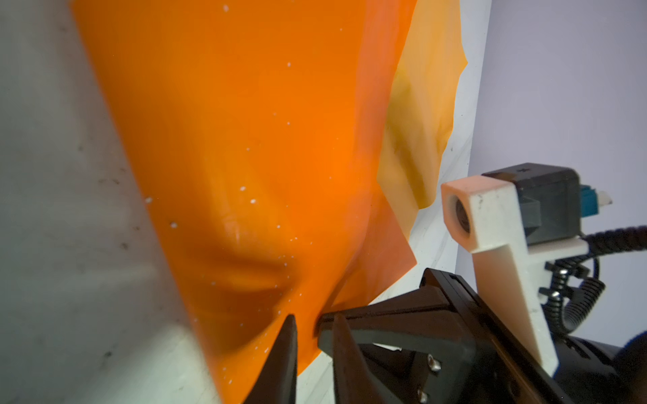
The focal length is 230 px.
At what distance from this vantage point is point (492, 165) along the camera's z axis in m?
0.572

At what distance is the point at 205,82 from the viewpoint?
0.064 meters

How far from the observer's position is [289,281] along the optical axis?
0.121 m

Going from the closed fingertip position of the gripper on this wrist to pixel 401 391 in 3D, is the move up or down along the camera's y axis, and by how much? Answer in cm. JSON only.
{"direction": "down", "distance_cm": 5.6}

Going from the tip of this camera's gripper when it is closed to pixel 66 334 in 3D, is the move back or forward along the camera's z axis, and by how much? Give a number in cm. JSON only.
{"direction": "back", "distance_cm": 2.6}

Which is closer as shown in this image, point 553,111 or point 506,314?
point 506,314

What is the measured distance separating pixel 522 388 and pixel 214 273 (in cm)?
14.1

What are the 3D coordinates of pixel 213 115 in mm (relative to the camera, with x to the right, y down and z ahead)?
(-31, -23, 68)

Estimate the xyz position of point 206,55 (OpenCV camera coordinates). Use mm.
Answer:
(-31, -37, 62)

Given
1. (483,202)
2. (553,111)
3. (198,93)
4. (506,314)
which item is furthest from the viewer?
(553,111)

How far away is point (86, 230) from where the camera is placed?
0.068 metres

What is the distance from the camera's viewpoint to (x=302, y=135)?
8.9 centimetres

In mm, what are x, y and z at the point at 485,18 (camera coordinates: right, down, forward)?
(351, -354, 476)

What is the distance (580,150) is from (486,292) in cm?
58.4

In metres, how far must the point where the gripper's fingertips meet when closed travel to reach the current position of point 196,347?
0.053

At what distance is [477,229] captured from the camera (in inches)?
3.98

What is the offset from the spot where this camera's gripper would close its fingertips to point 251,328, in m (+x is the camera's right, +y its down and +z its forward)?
(-0.032, 0.009, 0.017)

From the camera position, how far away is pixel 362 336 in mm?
132

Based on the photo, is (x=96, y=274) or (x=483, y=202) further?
(x=483, y=202)

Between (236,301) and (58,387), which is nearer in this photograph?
(58,387)

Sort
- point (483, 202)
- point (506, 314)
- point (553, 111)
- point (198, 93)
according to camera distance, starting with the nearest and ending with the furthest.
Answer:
1. point (198, 93)
2. point (483, 202)
3. point (506, 314)
4. point (553, 111)

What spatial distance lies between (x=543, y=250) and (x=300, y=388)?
0.163m

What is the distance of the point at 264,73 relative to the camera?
72 mm

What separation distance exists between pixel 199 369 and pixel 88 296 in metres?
0.055

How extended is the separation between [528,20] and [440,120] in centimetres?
48.1

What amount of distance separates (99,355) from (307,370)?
0.422 feet

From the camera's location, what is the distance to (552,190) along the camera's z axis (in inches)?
3.68
